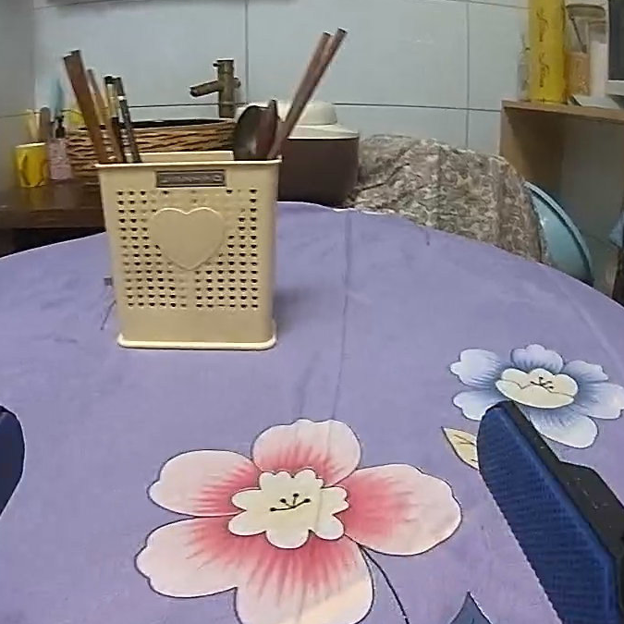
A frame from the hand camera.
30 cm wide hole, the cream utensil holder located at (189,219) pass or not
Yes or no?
yes
